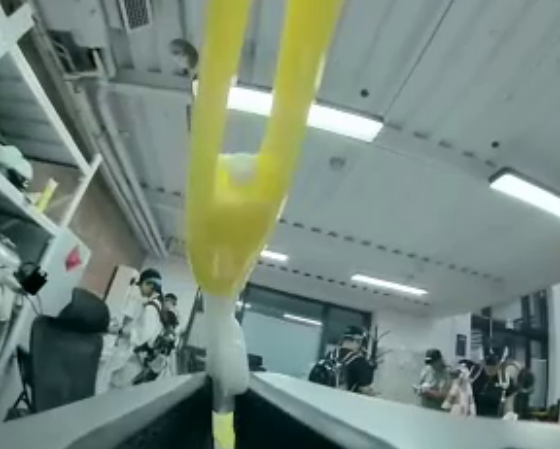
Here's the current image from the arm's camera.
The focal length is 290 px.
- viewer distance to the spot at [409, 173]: 2.71 m
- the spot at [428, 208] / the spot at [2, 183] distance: 3.53 m
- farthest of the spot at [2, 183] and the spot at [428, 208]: The spot at [428, 208]
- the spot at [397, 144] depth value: 2.19 m
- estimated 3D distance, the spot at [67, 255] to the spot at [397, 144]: 2.46 m
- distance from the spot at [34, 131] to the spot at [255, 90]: 1.30 m
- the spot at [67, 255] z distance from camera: 1.56 m
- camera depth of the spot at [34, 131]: 1.21 m
